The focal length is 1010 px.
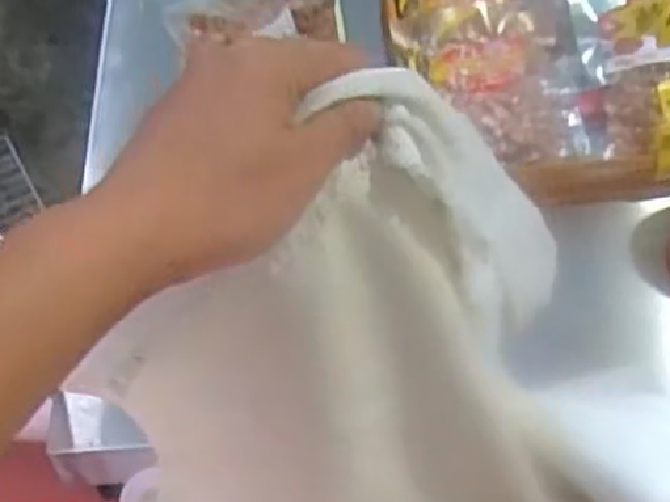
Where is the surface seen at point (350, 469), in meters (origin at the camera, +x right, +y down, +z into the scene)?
(0.008, 0.120, 0.550)

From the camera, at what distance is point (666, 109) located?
0.84 m

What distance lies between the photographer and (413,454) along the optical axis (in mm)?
544

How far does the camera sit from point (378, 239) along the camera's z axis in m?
0.46

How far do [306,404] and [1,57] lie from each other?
1998 mm

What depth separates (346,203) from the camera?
1.470 ft

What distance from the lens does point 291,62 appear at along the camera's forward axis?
0.41 m

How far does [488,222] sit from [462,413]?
0.334ft

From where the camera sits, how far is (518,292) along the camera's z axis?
0.60 m

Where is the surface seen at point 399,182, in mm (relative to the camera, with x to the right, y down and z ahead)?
(28, -30, 446)

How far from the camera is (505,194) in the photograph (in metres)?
0.55

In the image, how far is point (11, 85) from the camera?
232.4 centimetres

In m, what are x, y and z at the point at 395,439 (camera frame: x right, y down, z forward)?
(0.032, 0.101, 0.538)

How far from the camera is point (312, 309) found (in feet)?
1.57

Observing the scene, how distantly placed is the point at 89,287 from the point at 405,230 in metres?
0.17

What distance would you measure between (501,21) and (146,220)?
0.68 meters
